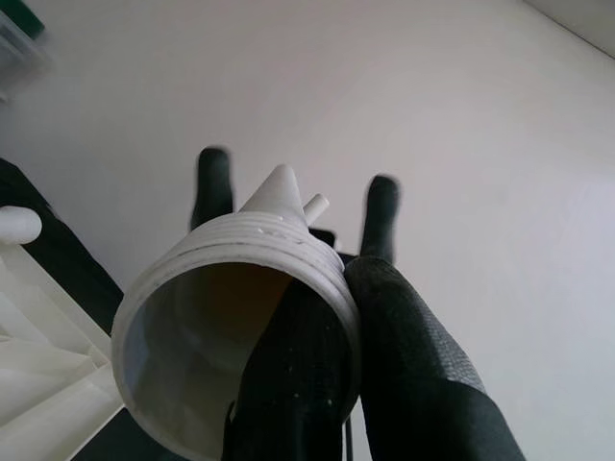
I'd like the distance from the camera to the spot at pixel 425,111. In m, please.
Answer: 0.843 meters
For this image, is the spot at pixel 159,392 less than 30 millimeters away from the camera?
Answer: no
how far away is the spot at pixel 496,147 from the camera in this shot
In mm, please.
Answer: 839 millimeters
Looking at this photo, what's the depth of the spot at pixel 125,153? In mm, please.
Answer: 845 millimeters
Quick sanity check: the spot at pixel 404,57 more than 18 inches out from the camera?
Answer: yes
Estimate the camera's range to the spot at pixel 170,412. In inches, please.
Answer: 3.2 inches
